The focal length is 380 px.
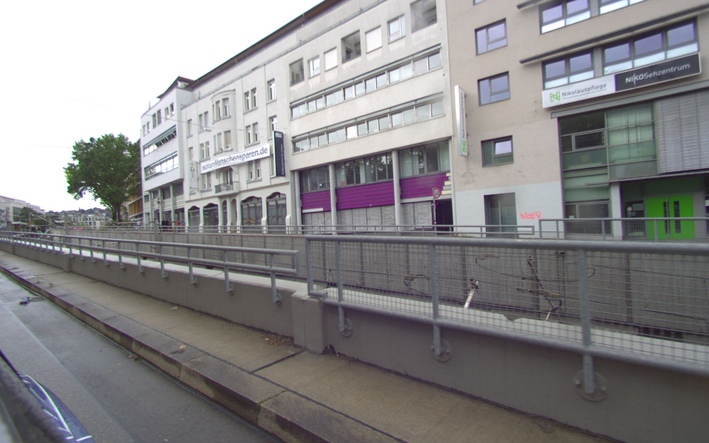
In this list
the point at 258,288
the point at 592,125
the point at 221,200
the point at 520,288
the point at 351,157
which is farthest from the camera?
the point at 221,200

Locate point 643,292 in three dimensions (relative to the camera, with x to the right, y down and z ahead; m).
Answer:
(6.45, 1.54, 8.44)

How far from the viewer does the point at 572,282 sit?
9.36m

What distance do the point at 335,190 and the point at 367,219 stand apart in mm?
3988

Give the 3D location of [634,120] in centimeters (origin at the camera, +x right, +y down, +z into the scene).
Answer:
(1376, -485, 1857)

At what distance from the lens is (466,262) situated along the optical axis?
11180mm

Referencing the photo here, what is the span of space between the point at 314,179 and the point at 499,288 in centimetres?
2711

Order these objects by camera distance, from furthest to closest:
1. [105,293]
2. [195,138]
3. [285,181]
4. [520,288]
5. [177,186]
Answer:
1. [177,186]
2. [195,138]
3. [285,181]
4. [520,288]
5. [105,293]

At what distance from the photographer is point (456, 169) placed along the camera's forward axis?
23592mm

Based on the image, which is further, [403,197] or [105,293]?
[403,197]

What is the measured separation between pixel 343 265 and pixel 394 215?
13.9m

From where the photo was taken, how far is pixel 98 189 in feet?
222

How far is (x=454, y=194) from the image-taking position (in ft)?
78.8

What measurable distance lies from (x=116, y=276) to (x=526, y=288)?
9806mm

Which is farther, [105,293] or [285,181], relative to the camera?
[285,181]

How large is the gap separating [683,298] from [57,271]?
15.7 metres

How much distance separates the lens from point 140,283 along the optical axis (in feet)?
22.6

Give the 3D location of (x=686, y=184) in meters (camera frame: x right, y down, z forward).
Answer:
(16.02, -1.74, 18.24)

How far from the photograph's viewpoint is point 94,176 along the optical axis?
65.7m

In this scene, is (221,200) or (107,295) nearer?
(107,295)

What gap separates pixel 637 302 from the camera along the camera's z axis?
8520 mm

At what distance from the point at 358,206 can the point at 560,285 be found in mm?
21027

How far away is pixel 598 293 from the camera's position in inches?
356
